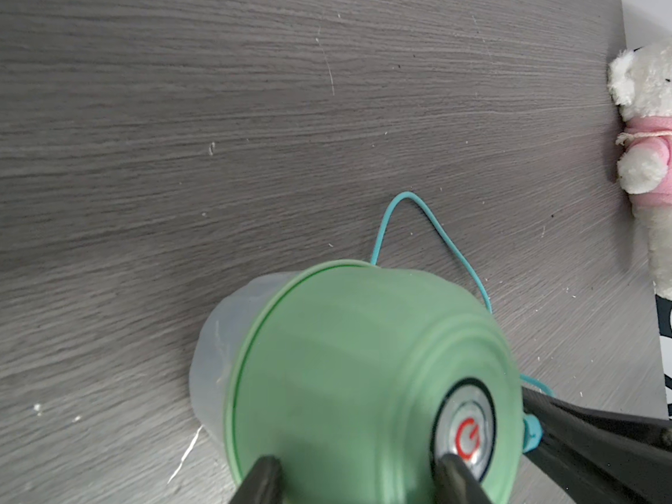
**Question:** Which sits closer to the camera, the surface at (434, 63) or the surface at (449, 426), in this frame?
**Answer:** surface at (449, 426)

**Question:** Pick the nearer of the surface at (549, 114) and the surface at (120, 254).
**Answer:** surface at (120, 254)

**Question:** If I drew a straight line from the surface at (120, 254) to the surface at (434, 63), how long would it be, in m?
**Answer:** 0.231

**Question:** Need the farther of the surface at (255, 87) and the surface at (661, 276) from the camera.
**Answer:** surface at (661, 276)

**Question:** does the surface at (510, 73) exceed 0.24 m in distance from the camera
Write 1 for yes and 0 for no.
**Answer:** 1

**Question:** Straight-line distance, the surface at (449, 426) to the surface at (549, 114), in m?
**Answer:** 0.387

